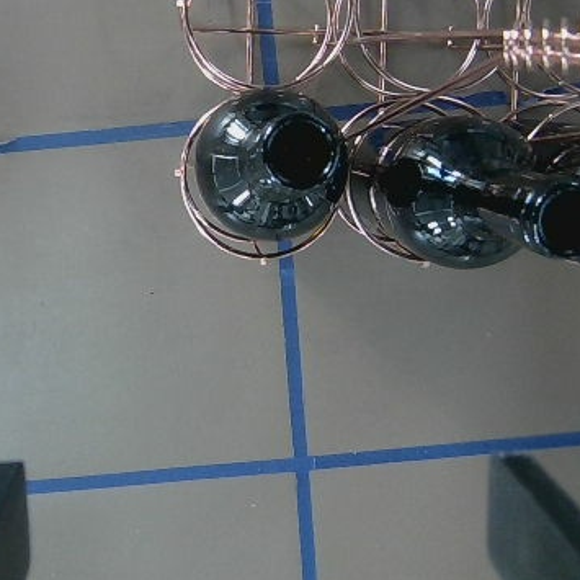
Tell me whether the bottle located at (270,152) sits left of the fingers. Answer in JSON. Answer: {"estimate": false}
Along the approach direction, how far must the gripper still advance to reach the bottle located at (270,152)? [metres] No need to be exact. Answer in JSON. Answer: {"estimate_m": 0.10}
